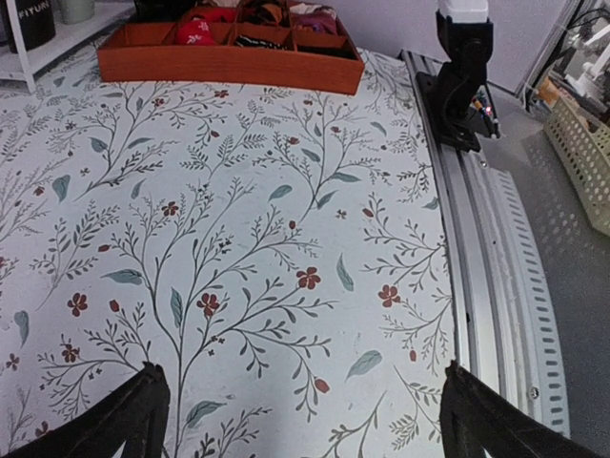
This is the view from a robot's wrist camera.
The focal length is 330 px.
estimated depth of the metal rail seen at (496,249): 28.3 centimetres
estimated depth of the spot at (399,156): 34.1 centimetres
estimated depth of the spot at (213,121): 32.1 centimetres
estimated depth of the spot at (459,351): 21.5 centimetres
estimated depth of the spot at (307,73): 37.4 centimetres
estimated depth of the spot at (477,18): 29.4 centimetres
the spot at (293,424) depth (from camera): 17.0 centimetres
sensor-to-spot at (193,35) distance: 35.6 centimetres
